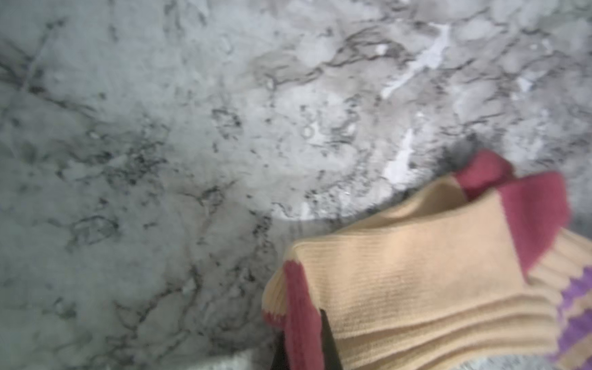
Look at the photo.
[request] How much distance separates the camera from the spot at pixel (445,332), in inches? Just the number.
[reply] 4.1
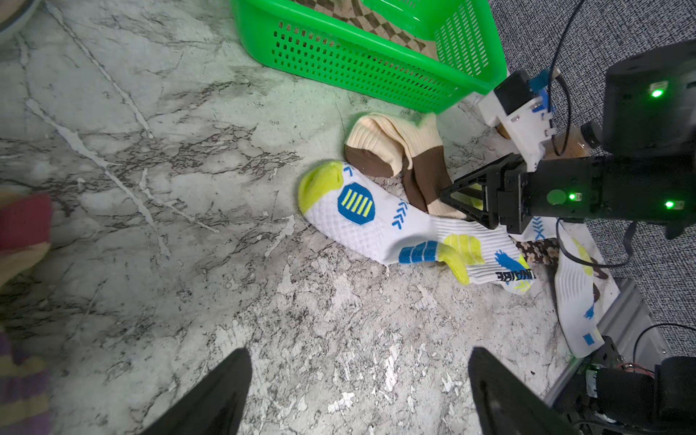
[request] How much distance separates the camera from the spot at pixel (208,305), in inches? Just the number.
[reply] 7.9
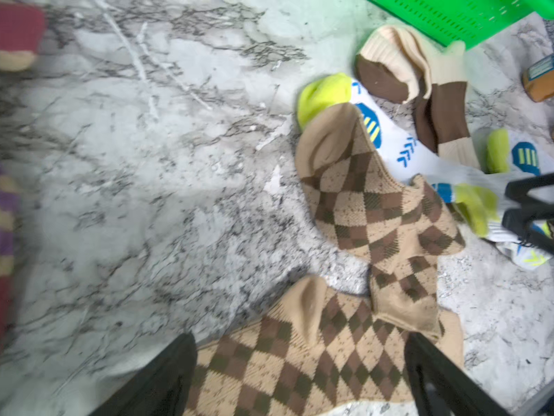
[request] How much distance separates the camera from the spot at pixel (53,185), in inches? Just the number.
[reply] 6.1
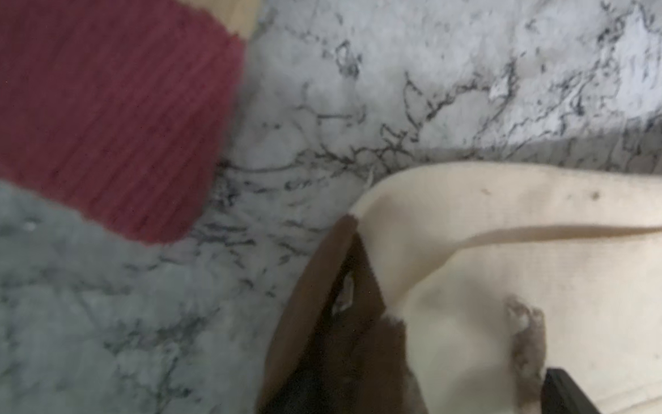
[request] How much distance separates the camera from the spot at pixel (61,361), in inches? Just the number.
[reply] 4.1
